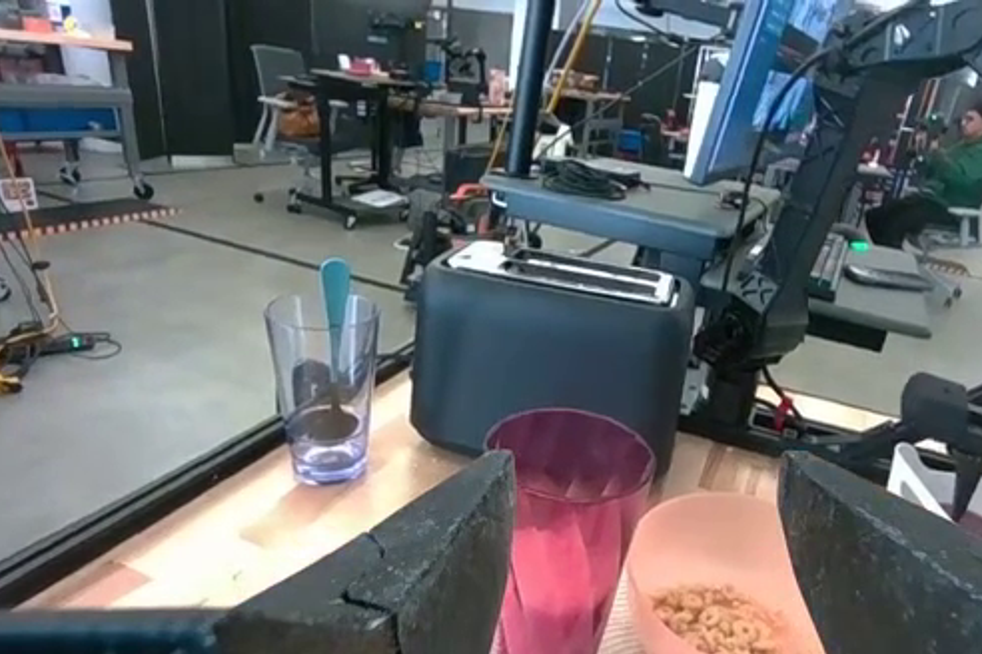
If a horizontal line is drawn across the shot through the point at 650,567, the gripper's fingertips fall above it.
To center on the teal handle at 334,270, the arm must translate left.
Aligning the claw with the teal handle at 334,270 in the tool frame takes 18.8 centimeters left and 3.5 centimeters down.
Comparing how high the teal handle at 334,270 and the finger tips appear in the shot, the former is higher.
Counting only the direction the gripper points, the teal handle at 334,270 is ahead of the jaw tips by 34.3 centimeters.
